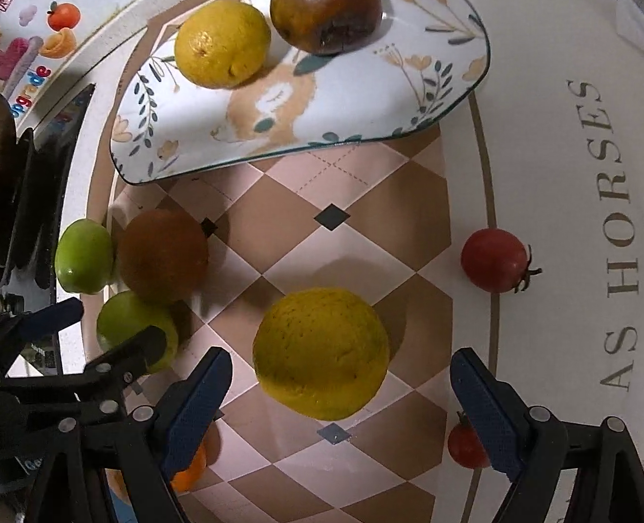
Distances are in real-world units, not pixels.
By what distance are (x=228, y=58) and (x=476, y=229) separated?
16.4cm

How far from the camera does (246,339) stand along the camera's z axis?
16.8 centimetres

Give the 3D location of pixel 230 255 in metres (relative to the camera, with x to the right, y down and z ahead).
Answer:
(-0.055, -0.004, 0.175)

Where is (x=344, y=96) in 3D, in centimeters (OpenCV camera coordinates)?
(1.2, -9.4, 15.4)

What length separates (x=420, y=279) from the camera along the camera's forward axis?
0.467ft

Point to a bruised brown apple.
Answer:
(328,5)

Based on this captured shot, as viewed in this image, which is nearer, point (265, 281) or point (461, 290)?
point (461, 290)

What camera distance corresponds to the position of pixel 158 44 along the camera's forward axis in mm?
236

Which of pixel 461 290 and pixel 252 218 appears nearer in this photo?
pixel 461 290

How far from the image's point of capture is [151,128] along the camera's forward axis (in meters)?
0.200

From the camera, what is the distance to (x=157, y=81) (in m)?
0.201

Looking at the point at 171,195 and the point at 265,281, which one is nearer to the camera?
the point at 265,281

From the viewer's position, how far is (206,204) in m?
0.184

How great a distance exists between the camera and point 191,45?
12.7 centimetres

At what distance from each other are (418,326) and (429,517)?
0.416 ft

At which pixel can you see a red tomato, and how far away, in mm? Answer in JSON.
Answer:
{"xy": [494, 260], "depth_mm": 113}

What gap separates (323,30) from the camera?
12.7cm

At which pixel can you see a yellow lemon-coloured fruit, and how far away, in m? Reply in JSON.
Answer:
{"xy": [223, 43], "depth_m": 0.129}

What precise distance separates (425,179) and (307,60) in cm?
11.1

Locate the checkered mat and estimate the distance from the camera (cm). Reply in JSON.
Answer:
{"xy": [372, 210], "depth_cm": 15.2}

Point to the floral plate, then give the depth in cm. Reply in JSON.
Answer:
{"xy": [342, 103], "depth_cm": 15.4}

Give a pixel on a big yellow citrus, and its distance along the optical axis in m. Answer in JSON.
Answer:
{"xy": [321, 352], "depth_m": 0.103}

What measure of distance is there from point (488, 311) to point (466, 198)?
58mm
